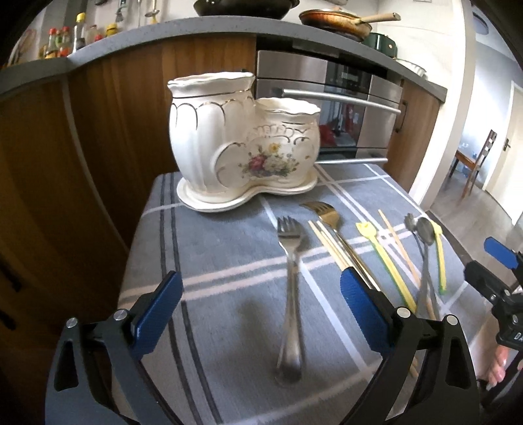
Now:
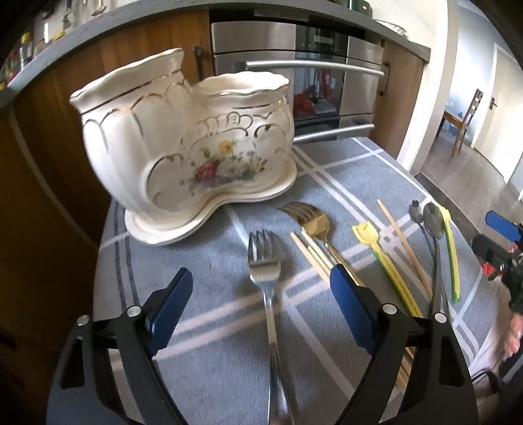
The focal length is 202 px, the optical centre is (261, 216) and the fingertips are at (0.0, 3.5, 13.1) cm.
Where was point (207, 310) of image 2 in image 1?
[239, 264]
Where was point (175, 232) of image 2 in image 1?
[221, 205]
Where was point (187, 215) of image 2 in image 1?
[234, 193]
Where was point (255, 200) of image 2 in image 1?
[285, 193]
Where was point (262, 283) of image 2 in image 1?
[286, 250]
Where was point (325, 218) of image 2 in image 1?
[336, 214]
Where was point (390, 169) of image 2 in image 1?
[392, 190]
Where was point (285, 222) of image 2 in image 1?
[304, 214]
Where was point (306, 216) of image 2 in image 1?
[322, 209]
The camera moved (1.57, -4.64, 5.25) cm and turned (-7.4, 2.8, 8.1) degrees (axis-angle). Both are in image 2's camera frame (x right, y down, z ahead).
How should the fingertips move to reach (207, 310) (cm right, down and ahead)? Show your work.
Same point in image 1: (239, 264)
Lens distortion: too large to triangulate
Depth by eye ≈ 13.7 cm
Right of the camera ≈ -4.1 cm
Down from the camera ≈ 7.1 cm
Offset = (right, down, depth) - fingertips = (-4.1, 7.1, 13.7) - (0.0, 3.5, 13.1) = (-4.1, 3.6, 0.6) cm
Between the fingers? no
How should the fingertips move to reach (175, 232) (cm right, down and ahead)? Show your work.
Same point in image 1: (221, 205)
Lens distortion: small
Corrected for the turn = (221, 205) rotated by (7.4, -2.8, -8.1) degrees = (207, 185)
Disparity in y = 185 - 232 = -47 px
Pixels from centre = 185 - 216 = -31 px
Depth = (focal length * move down - pixels from centre * move ahead) / disparity = (202 * (-4.64) - (-31) * 5.25) / (-47) = (-937.28 - (-162.75)) / (-47) = -774.53 / (-47) = 16.5 cm
Right of the camera ≈ -7.6 cm
Down from the camera ≈ 1.4 cm
Offset = (right, down, depth) - fingertips = (-7.6, 1.4, 16.5) - (0.0, 3.5, 13.1) = (-7.6, -2.1, 3.4) cm
Between the fingers? no
